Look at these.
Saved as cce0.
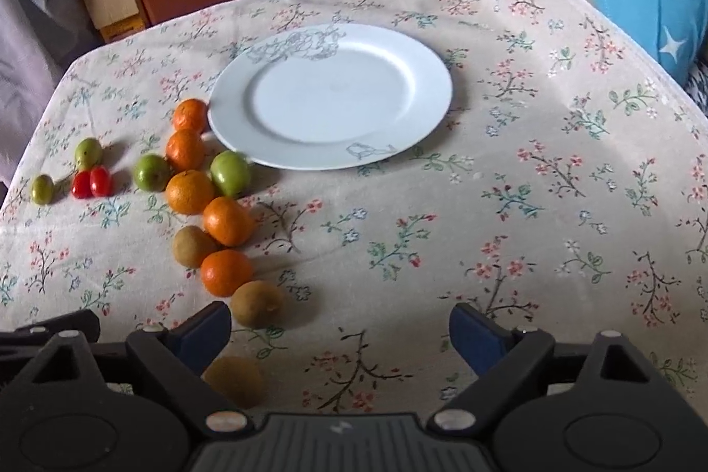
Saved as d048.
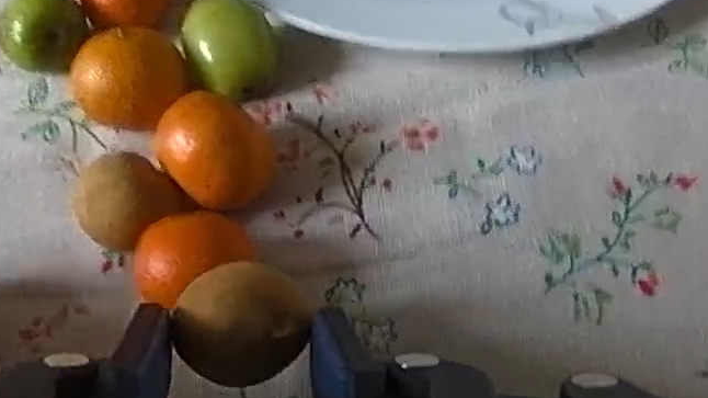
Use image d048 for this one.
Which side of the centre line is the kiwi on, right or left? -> Left
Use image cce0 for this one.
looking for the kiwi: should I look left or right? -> Left
